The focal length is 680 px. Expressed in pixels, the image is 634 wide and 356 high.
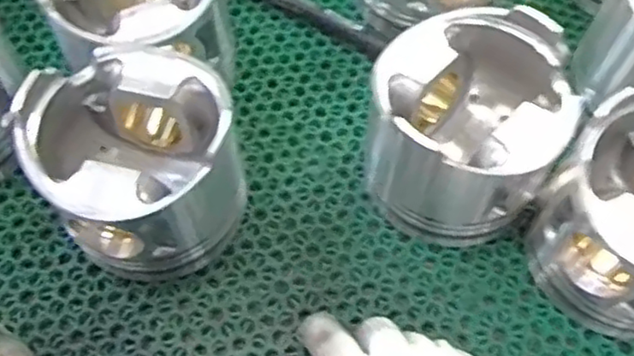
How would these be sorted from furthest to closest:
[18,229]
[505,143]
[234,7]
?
1. [234,7]
2. [18,229]
3. [505,143]

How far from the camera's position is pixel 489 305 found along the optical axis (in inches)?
16.00

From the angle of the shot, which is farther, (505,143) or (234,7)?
(234,7)

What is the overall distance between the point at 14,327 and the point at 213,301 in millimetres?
118

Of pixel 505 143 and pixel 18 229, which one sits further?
pixel 18 229

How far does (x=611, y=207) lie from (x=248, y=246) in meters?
0.21

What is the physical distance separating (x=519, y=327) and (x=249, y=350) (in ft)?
0.53

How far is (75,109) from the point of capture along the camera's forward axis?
0.40m

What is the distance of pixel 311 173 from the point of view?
1.483 ft

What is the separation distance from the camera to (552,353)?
0.39 m

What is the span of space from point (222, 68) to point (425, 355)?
0.23 m

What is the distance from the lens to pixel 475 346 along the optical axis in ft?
1.29

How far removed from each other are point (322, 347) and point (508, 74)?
0.21m

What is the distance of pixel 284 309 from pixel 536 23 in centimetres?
22.1

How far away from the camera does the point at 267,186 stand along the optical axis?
0.45 metres

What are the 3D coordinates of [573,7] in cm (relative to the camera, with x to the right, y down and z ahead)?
(19.7, -13.0, 53.3)

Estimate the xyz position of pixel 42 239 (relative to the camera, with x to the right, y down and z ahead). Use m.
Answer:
(-0.173, 0.039, 0.424)

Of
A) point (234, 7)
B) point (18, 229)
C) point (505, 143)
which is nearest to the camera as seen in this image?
point (505, 143)

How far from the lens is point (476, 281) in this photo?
0.41 m

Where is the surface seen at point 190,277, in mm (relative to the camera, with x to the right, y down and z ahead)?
(-78, 62, 414)

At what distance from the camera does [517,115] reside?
1.244ft

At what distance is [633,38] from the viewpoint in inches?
16.90
